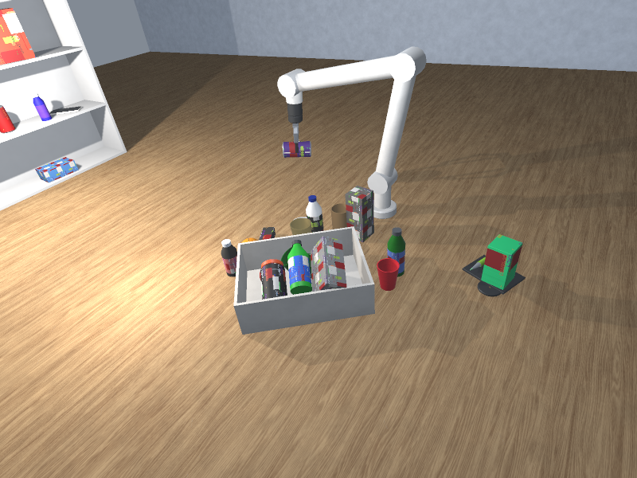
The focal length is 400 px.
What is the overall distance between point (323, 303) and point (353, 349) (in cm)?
15.3

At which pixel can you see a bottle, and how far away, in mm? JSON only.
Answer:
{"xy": [298, 269], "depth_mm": 1175}

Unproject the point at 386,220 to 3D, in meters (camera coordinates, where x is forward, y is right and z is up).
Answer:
(1.600, 0.273, 0.075)

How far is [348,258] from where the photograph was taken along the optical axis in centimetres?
142.2

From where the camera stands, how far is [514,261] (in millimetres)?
1113

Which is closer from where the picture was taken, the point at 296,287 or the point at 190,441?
the point at 190,441

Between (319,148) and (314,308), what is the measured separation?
4.242 ft

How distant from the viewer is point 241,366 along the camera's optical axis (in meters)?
1.09

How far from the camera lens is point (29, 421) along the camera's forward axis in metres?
1.01

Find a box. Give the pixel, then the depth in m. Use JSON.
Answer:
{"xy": [328, 264], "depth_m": 1.148}

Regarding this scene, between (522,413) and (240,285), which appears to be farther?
(240,285)

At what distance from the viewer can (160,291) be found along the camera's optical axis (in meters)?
1.37

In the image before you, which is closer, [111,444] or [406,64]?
[111,444]

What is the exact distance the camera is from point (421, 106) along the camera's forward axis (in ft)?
8.69

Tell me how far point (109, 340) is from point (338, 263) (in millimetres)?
733

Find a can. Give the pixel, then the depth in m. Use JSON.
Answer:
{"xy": [302, 149], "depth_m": 1.690}

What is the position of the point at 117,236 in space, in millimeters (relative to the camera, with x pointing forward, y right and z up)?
(1689, -851, 12)

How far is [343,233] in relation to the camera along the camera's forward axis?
4.517 feet

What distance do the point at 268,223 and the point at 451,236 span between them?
724 millimetres

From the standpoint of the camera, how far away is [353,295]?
114.8 cm
